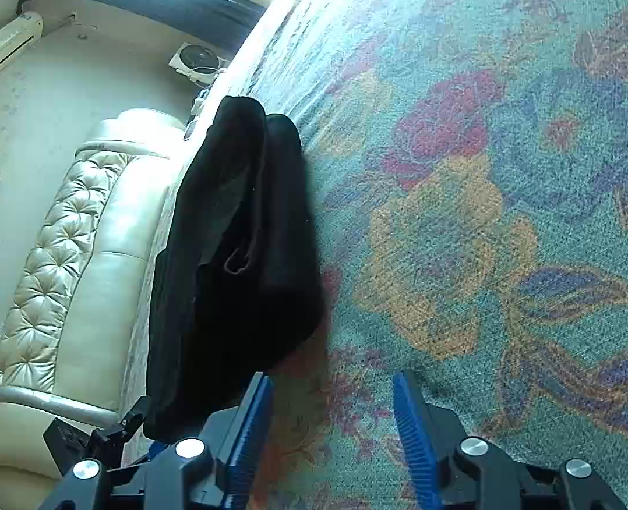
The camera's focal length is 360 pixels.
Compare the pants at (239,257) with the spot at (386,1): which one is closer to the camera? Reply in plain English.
I'd say the pants at (239,257).

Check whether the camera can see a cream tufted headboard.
Yes.

